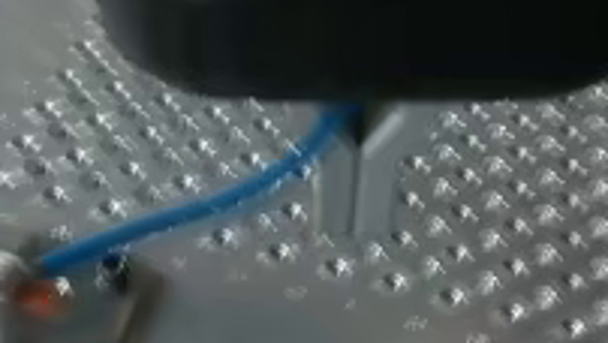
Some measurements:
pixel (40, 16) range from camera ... 37.9 cm.
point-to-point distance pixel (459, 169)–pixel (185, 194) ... 10.7 cm.
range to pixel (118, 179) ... 32.2 cm.
